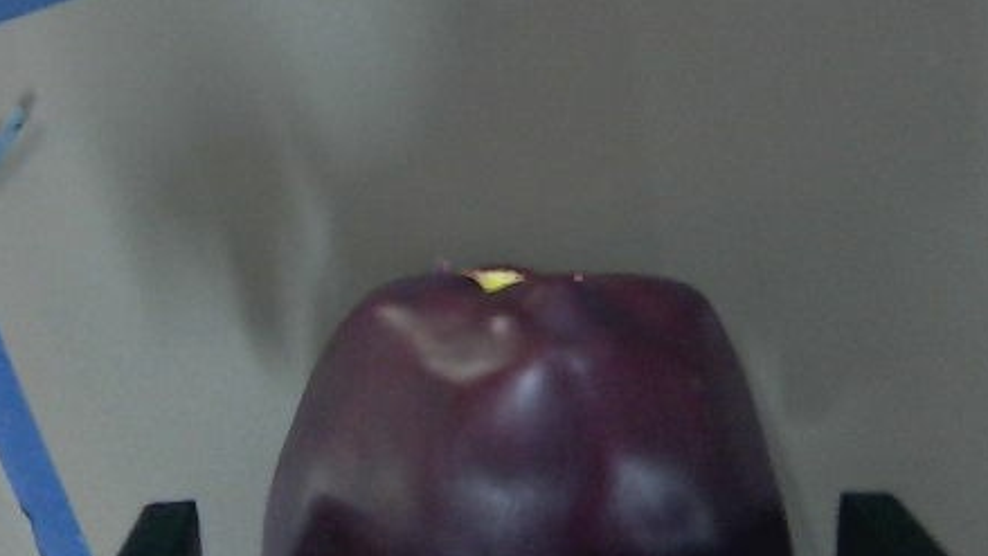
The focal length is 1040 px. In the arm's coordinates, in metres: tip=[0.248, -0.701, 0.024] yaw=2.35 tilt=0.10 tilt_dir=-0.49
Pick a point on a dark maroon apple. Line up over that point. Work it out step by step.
Dark maroon apple: at (527, 480)
Where the gripper would land: (512, 520)
Error right in the picture: about 0.003 m
Error up in the picture: about 0.014 m
Picture right, in the arm's axes = (cos(yaw), sin(yaw)) = (cos(2.35), sin(2.35)) = (-0.703, 0.711)
Picture up, in the arm's axes = (-sin(yaw), cos(yaw)) = (-0.711, -0.703)
Move = error right * picture right + error up * picture up = 0.003 * (-0.703, 0.711) + 0.014 * (-0.711, -0.703) = (-0.012, -0.008) m
Target = tip + move = (0.248, -0.701) + (-0.012, -0.008) = (0.236, -0.709) m
Distance to move = sqrt((-0.012)^2 + (-0.008)^2) = 0.014 m
Lined up already (within 0.02 m)? 0.014 < 0.02, so yes
